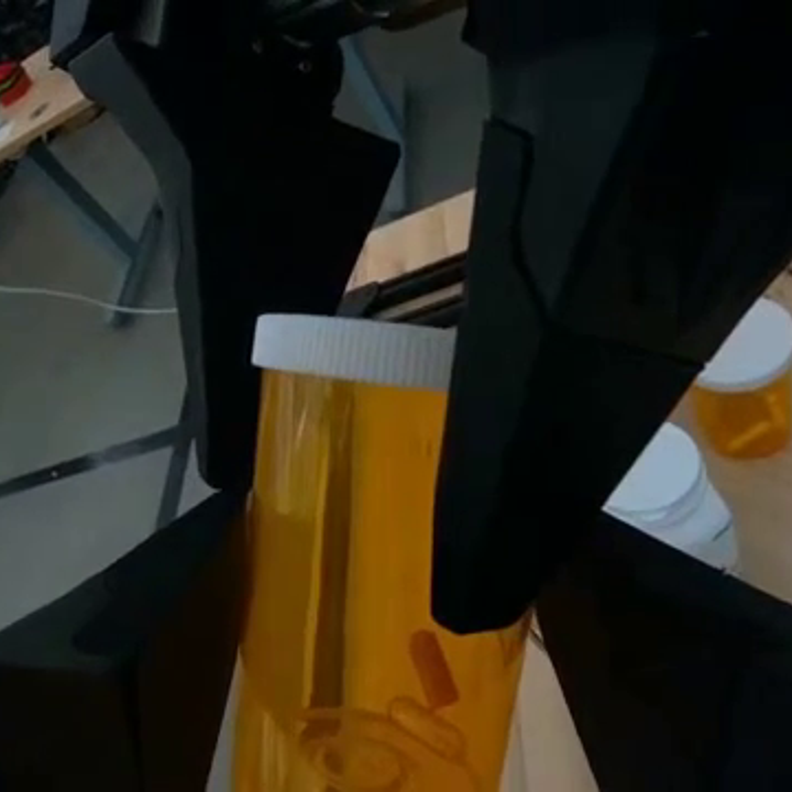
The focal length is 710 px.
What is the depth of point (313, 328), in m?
0.086
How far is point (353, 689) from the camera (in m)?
0.089
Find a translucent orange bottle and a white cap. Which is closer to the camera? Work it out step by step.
Translucent orange bottle: pixel (379, 694), depth ≈ 8.9 cm
White cap: pixel (755, 355), depth ≈ 27.8 cm
Compare the depths: 8.9 < 27.8
Closer to the camera: translucent orange bottle
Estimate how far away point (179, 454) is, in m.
2.192
